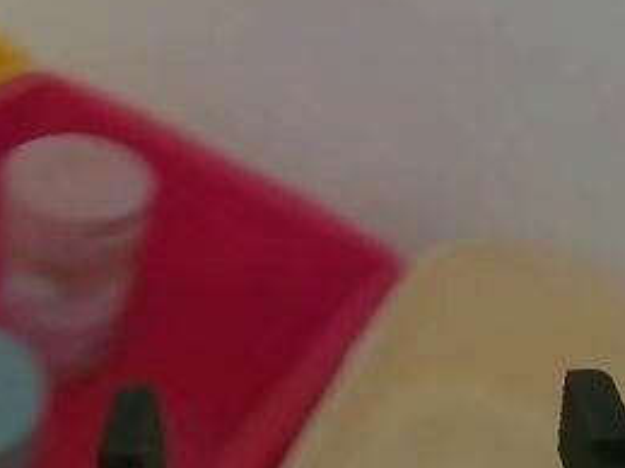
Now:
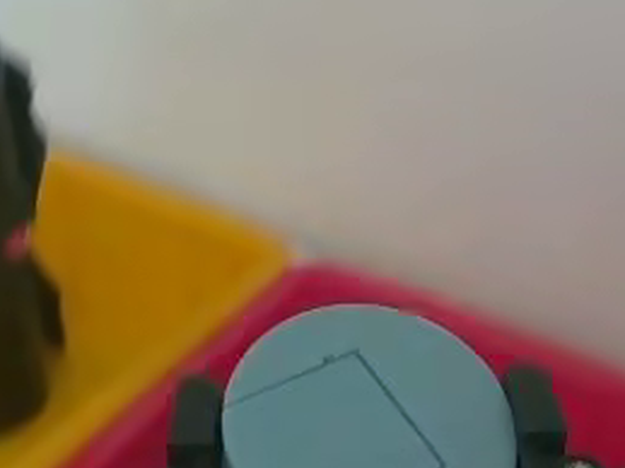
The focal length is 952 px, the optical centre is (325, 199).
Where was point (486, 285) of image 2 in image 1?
[215, 140]
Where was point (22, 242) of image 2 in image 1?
out of view
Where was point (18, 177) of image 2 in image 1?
out of view
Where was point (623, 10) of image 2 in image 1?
out of view
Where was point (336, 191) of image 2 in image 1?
[90, 33]
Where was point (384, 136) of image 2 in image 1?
out of view
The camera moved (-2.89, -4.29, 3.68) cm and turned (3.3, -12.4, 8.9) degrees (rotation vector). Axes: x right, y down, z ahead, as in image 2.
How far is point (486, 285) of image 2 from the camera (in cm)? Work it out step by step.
Match in image 1: (215, 140)
Lens distortion: small
Without the rotation = (215, 140) rotated by (-3.3, 12.4, -8.9) degrees = (418, 197)
Parallax in y = 197 − 285 = -88 px
Pixels from centre = 197 − 199 = -2 px
Depth = (focal length × move down − pixels from centre × move ahead) ÷ parallax = (952 × (-4.29) − (-2) × 3.68) ÷ (-88) = (-4084.08 − (-7.36)) ÷ (-88) = -4076.72 ÷ (-88) = 46.3 cm
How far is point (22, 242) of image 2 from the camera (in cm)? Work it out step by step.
Match in image 1: out of view, so can't triangulate
Estimated depth ≈ 34.5 cm
